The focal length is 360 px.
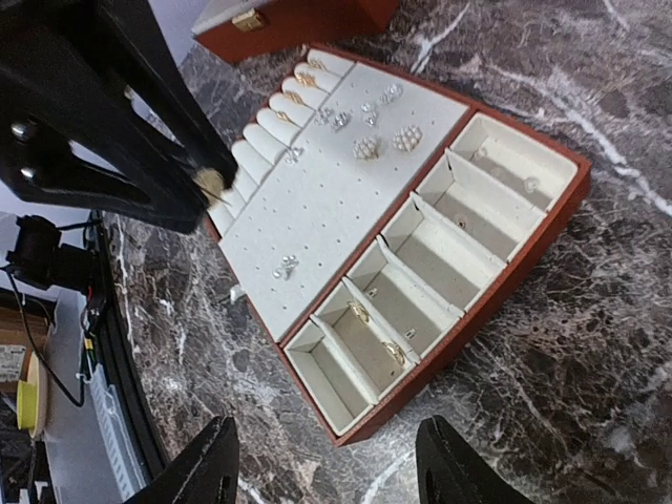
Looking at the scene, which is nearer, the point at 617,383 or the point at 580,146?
the point at 617,383

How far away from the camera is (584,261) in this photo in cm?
12.0

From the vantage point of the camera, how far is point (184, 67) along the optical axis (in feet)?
1.62

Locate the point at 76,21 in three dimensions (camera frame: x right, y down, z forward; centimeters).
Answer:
(-7.6, -7.0, 7.5)

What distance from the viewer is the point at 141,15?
0.283 feet

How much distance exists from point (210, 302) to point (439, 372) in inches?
7.05

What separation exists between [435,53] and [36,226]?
482 mm

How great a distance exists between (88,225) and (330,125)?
20.66 inches

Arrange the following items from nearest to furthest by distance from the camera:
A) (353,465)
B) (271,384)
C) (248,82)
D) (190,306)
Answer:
(353,465), (271,384), (190,306), (248,82)

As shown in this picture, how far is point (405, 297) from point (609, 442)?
0.365ft

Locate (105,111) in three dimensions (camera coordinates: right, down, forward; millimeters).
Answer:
(-59, -38, 79)

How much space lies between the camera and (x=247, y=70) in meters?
0.34

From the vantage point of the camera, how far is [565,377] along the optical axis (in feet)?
0.37

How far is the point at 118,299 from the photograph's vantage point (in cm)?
38.7

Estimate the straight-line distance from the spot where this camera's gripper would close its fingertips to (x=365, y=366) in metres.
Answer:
0.07

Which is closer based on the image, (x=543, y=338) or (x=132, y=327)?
(x=543, y=338)

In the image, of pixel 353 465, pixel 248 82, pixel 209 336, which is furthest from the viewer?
pixel 248 82

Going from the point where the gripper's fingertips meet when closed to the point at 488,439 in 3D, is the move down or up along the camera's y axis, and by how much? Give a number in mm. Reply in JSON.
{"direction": "down", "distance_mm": 25}

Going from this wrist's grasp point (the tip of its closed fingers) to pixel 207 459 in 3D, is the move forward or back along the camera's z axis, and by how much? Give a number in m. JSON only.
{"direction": "back", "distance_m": 0.022}

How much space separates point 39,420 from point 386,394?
0.76m

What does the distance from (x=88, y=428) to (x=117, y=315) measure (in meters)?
0.17

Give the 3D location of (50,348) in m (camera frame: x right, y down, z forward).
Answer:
(-0.581, 0.201, 0.588)

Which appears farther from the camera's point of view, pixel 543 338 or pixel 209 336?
pixel 209 336

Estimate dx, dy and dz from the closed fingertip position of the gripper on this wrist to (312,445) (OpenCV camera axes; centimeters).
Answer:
(-0.8, 5.1, 8.0)

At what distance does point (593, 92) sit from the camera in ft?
0.42

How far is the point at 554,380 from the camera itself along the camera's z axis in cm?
11.6

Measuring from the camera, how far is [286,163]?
0.21m
